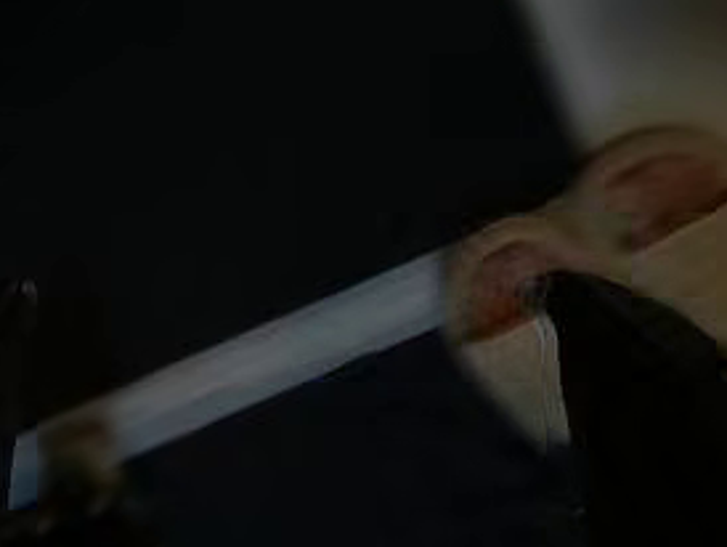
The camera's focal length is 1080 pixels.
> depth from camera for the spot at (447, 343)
Approx. 64.7 cm
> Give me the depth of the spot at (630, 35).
Approx. 56.8 cm
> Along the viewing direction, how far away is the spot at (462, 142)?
Approx. 58.2 cm
